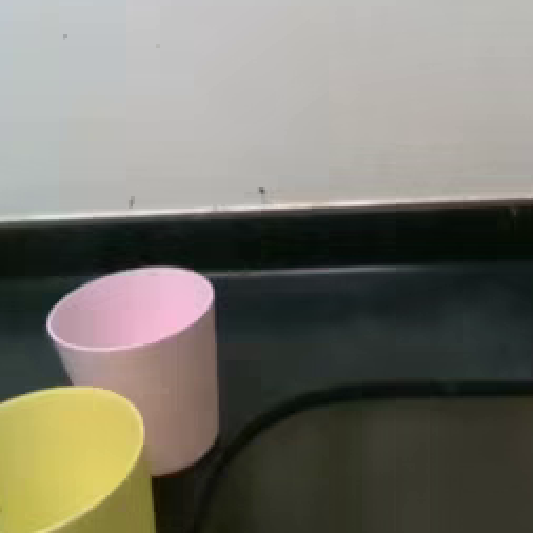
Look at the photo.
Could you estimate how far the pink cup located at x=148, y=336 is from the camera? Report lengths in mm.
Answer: approx. 354 mm
